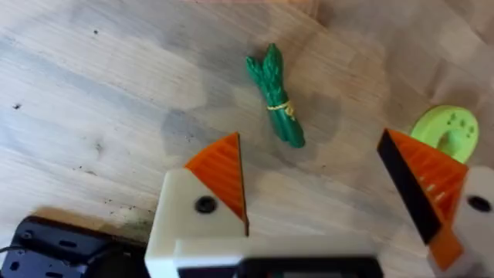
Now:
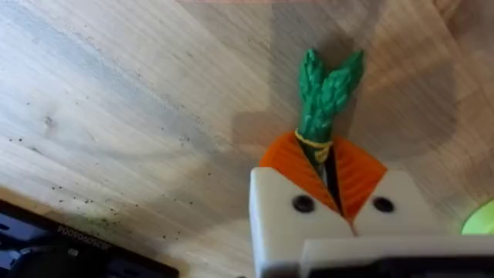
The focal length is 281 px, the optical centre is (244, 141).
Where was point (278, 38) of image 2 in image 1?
[228, 55]
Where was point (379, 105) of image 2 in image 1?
[303, 78]
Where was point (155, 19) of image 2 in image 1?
[155, 63]
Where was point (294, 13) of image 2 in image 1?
[232, 38]
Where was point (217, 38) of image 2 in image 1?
[193, 64]
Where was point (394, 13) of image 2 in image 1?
[287, 23]
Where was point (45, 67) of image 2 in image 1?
[93, 110]
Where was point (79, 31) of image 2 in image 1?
[112, 81]
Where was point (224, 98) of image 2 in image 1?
[207, 100]
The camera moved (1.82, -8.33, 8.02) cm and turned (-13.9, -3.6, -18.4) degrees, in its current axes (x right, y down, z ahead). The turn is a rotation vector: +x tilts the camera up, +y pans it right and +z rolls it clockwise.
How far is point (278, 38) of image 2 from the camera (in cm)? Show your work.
Same point in image 1: (228, 55)
Lens distortion: small
Without the rotation = (228, 55) rotated by (13.9, 3.6, 18.4) degrees = (288, -24)
Parallax in y = -24 − 38 = -62 px
Pixels from centre = -24 − 141 = -165 px
Depth = (focal length × move down − pixels from centre × move ahead) ÷ parallax = (281 × (-8.33) − (-165) × 8.02) ÷ (-62) = (-2340.73 − (-1323.3)) ÷ (-62) = -1017.43 ÷ (-62) = 16.4 cm
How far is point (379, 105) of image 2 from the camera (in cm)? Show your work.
Same point in image 1: (303, 78)
Lens distortion: small
Without the rotation = (303, 78) rotated by (13.9, 3.6, 18.4) degrees = (357, 28)
Parallax in y = 28 − 105 = -77 px
Pixels from centre = 28 − 141 = -113 px
Depth = (focal length × move down − pixels from centre × move ahead) ÷ parallax = (281 × (-8.33) − (-113) × 8.02) ÷ (-77) = (-2340.73 − (-906.26)) ÷ (-77) = -1434.47 ÷ (-77) = 18.6 cm
